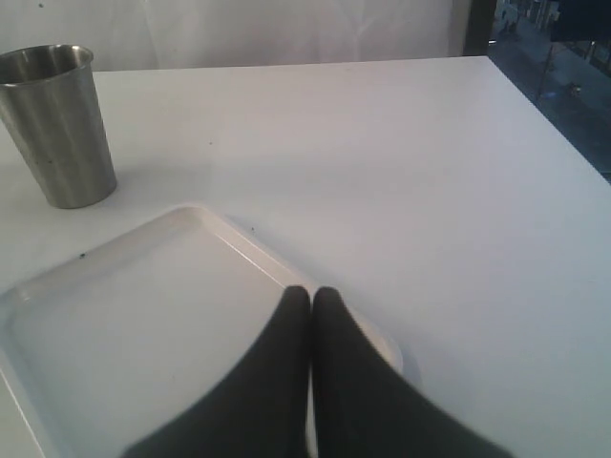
1. How far must the end effector move forward until its tips are level with the white tray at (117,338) in centimeters?
About 16.2 centimetres
2. Operator question: is the white tray to the gripper's left in this view?
Yes
